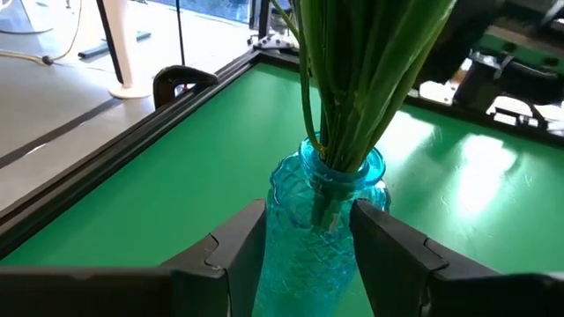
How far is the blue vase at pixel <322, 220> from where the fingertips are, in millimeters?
6 millimeters
